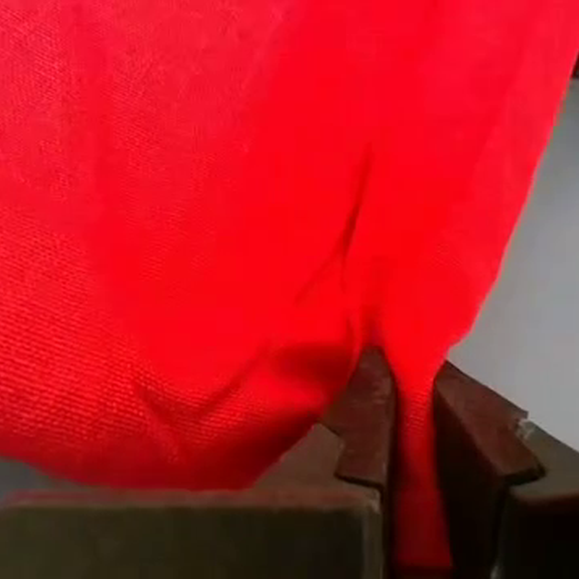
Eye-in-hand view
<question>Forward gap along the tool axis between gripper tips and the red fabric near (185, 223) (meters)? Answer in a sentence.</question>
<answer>Projected onto the approach axis, the distance from the fingertips to the red fabric near (185, 223) comes to 0.011 m.</answer>
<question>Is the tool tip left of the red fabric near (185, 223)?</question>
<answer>No.</answer>
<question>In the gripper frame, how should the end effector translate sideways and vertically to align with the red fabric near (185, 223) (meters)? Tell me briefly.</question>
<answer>Shift 0.045 m left and 0.032 m up.</answer>
